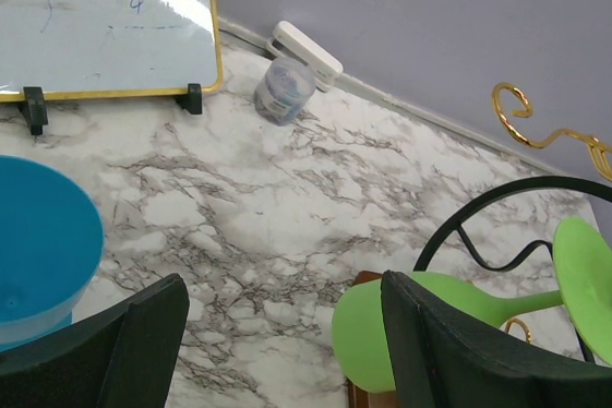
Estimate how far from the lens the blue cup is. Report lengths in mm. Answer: Roughly 244 millimeters.
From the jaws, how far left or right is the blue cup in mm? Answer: 151 millimeters left.
